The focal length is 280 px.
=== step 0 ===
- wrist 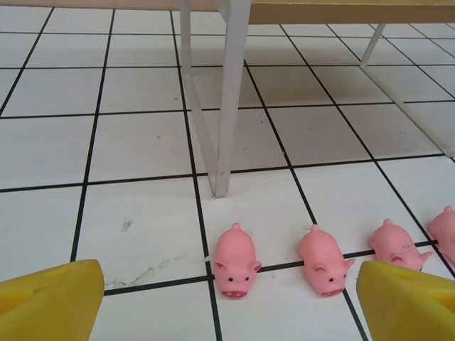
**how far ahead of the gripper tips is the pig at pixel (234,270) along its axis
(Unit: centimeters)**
around 7.2 cm

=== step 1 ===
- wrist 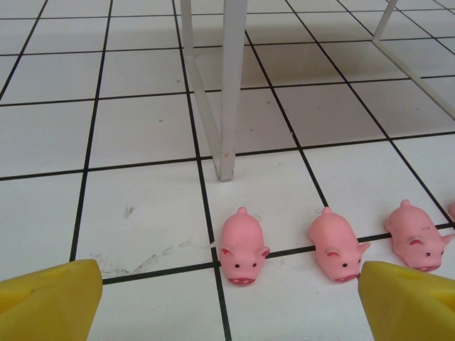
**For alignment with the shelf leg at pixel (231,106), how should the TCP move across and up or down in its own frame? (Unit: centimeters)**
right by 0.1 cm and up by 2.7 cm

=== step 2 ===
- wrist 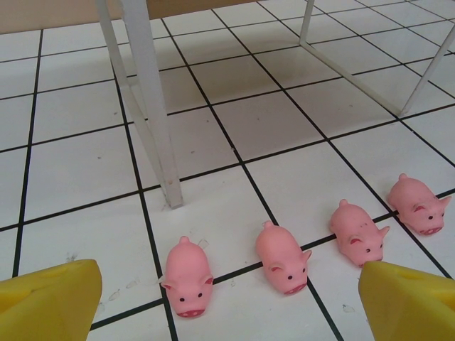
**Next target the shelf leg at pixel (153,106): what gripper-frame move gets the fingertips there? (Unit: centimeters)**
left by 4.6 cm, up by 3.2 cm and forward by 10.0 cm

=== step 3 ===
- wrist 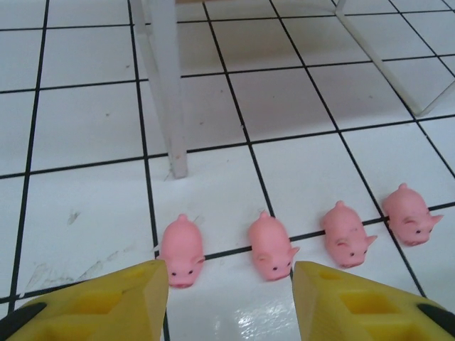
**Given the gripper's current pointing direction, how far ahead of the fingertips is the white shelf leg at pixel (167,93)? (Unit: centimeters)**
around 10.3 cm

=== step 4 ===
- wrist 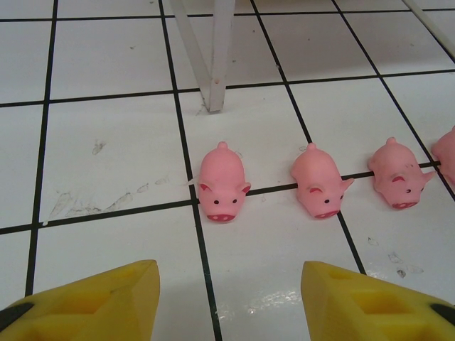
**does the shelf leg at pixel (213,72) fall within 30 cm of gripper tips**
yes

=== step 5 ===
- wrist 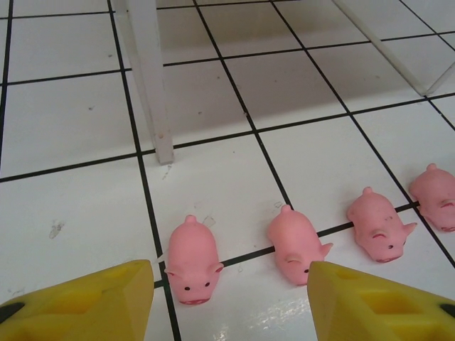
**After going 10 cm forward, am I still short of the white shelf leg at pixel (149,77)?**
no

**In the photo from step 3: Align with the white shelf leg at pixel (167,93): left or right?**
left

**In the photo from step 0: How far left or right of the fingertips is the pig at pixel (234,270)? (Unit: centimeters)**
right by 0.4 cm

